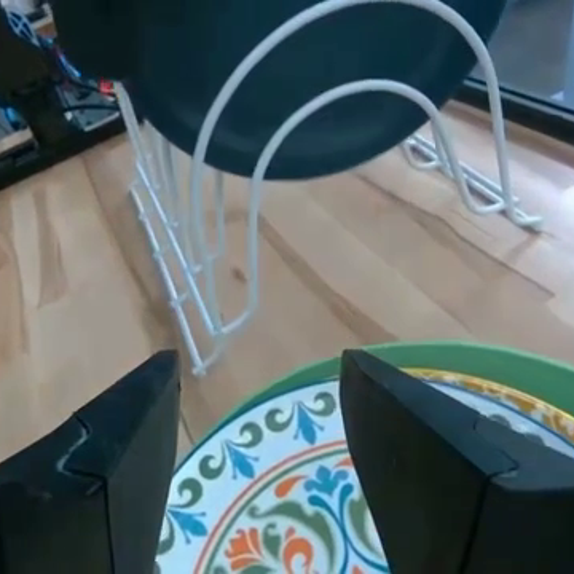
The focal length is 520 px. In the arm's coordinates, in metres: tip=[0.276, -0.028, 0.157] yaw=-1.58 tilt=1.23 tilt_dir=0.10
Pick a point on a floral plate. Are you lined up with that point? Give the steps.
Floral plate: at (268, 511)
Going straight down, the gripper lands: below the picture
Offset right in the picture ≈ -0.034 m
Offset up in the picture ≈ 0.037 m
Picture right, in the arm's axes = (cos(yaw), sin(yaw)) = (cos(-1.58), sin(-1.58)) = (-0.009, -1.000)
Picture up, in the arm's axes = (-sin(yaw), cos(yaw)) = (1.000, -0.009)
Move = offset right * picture right + offset up * picture up = -0.034 * (-0.009, -1.000) + 0.037 * (1.000, -0.009) = (0.037, 0.034) m
New position = tip + move = (0.276, -0.028) + (0.037, 0.034) = (0.313, 0.006) m
Length of the move = sqrt(0.037^2 + 0.034^2) = 0.050 m
Lined up (within 0.02 m)? 0.050 >= 0.02, so no
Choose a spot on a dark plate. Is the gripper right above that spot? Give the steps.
Dark plate: at (378, 40)
Going straight down, the gripper lands: below the picture
Offset right in the picture ≈ 0.065 m
Offset up in the picture ≈ 0.211 m
Picture right, in the arm's axes = (cos(yaw), sin(yaw)) = (cos(-1.58), sin(-1.58)) = (-0.009, -1.000)
Picture up, in the arm's axes = (-sin(yaw), cos(yaw)) = (1.000, -0.009)
Move = offset right * picture right + offset up * picture up = 0.065 * (-0.009, -1.000) + 0.211 * (1.000, -0.009) = (0.210, -0.067) m
New position = tip + move = (0.276, -0.028) + (0.210, -0.067) = (0.486, -0.095) m
Length of the move = sqrt(0.210^2 + (-0.067)^2) = 0.220 m
Lined up (within 0.02 m)? 0.220 >= 0.02, so no
